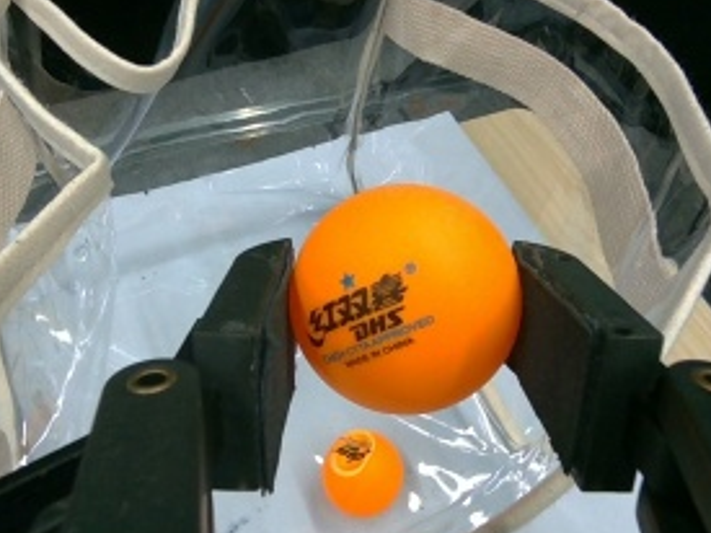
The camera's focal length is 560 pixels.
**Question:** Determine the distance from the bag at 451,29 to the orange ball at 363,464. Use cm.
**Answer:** 20.1

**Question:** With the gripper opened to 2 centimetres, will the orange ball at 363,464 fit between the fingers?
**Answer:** no

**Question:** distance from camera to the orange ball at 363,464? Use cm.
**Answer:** 26.2

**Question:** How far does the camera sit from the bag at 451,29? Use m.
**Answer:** 0.246

